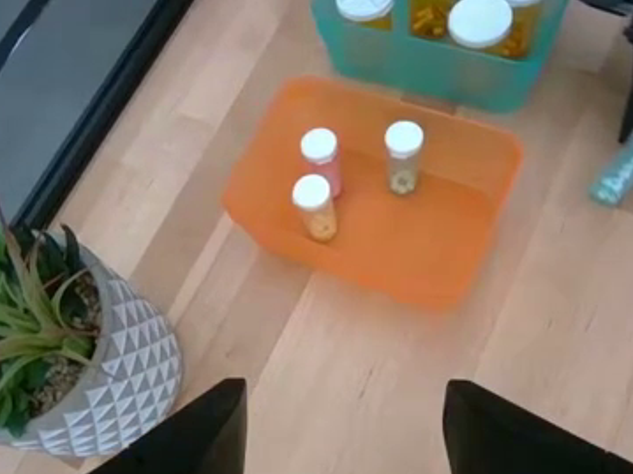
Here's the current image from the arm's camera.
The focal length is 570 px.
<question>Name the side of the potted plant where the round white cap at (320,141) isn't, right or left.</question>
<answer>Left</answer>
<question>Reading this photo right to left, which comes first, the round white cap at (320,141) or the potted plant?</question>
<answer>The round white cap</answer>
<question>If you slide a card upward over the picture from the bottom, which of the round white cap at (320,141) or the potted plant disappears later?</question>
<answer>The round white cap</answer>
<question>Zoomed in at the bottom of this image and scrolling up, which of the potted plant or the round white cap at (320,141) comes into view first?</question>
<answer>The potted plant</answer>
